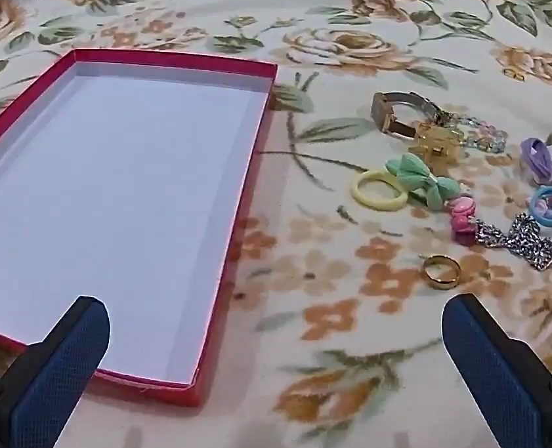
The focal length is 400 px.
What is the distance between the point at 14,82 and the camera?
1.239 ft

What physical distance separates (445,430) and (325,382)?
0.060 m

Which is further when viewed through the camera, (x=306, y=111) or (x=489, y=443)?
(x=306, y=111)

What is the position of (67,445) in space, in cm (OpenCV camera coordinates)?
(-9.1, 10.0, 14.2)

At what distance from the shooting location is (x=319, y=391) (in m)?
0.170

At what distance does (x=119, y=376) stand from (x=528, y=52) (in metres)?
0.625

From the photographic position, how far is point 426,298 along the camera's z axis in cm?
20.4

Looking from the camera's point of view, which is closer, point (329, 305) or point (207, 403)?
point (207, 403)

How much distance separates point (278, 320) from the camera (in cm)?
20.4

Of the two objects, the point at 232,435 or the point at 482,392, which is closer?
the point at 482,392

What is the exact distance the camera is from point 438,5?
530 millimetres

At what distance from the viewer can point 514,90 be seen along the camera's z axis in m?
0.374

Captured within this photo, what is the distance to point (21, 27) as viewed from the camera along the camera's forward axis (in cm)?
44.5

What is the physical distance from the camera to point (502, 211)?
0.850ft

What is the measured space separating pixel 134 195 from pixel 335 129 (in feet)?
0.549

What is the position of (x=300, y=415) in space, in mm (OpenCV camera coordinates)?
(10, 83, 161)

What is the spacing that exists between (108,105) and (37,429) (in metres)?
0.317

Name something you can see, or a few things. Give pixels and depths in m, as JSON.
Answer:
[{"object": "white floor", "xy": [87, 206], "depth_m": 0.250}]
